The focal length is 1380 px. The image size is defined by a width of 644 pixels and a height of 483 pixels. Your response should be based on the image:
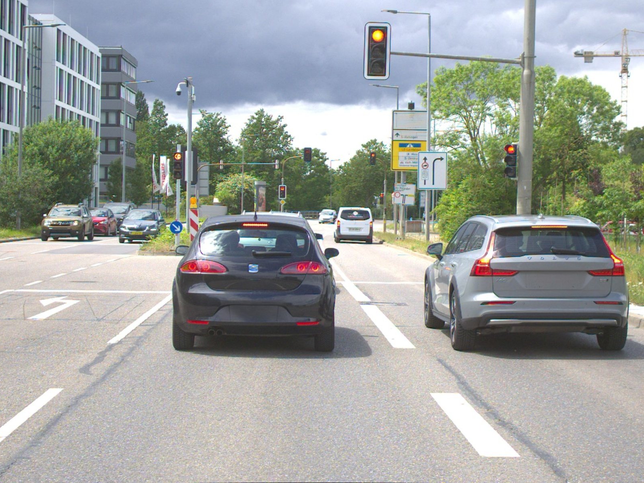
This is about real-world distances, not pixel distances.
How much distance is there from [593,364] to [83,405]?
569cm

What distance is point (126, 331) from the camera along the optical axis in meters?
16.8

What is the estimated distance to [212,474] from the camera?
808cm

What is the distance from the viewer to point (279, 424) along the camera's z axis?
9919 millimetres

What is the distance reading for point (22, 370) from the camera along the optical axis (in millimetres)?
12841

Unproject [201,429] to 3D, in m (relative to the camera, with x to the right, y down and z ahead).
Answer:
(-0.84, 1.31, 9.65)

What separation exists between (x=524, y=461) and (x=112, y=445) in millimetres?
2637

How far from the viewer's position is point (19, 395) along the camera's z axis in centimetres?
1118

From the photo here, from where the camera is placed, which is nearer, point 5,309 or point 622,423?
point 622,423

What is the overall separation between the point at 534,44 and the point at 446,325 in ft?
60.6

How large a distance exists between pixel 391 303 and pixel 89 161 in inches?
2041

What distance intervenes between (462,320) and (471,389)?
9.95ft

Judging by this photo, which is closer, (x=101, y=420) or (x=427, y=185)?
(x=101, y=420)

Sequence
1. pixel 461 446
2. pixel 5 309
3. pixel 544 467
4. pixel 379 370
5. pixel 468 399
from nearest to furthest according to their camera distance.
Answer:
pixel 544 467 < pixel 461 446 < pixel 468 399 < pixel 379 370 < pixel 5 309

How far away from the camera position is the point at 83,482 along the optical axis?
7.74 m

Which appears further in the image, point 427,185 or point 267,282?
point 427,185

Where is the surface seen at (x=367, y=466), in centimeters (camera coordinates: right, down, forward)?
(28, 137, 847)

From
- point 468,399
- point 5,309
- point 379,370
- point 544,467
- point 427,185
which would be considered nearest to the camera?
point 544,467

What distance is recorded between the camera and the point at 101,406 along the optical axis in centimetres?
1063

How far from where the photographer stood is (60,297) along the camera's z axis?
22719mm

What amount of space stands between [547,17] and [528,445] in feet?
87.3

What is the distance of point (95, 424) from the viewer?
9717 mm

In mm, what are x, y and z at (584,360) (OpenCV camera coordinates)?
(2727, 1223, 14367)
